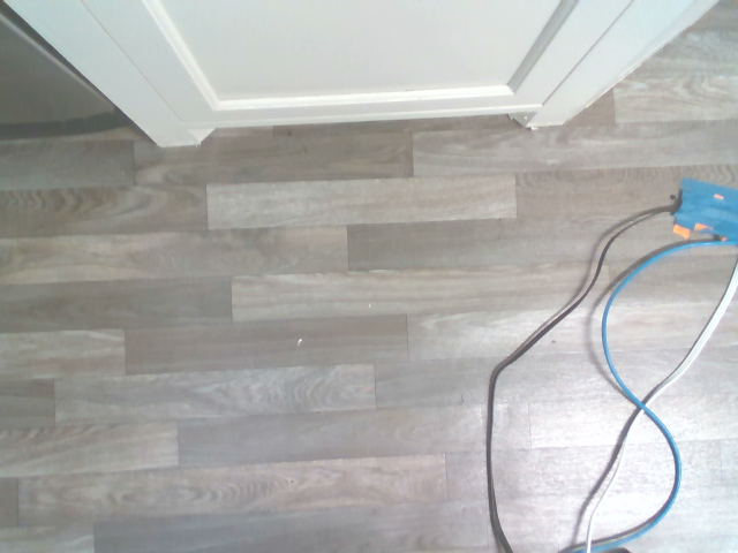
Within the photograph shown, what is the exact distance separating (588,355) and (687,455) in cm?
19.7

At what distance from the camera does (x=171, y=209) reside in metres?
1.036

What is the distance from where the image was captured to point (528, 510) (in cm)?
99.3

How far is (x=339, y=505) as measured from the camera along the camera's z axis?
38.69 inches

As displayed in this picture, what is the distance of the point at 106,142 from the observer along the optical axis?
103.6 cm

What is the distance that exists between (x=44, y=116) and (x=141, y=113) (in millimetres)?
136

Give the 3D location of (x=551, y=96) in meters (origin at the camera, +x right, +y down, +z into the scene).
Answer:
(0.238, -0.229, 0.925)

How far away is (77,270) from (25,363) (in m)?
0.147

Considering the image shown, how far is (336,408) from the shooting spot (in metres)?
0.992

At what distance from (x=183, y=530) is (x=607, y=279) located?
0.710 metres

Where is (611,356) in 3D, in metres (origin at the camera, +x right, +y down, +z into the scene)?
(0.351, 0.126, 1.024)

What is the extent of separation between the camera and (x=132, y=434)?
3.203 ft

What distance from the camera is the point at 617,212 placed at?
1.073 meters

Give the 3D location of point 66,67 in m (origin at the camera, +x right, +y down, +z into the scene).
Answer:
(-0.322, -0.215, 0.747)

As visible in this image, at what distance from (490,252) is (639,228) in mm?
230

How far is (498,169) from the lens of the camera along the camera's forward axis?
1072 millimetres

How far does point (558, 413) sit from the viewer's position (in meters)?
1.005

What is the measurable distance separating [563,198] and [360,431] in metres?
0.465
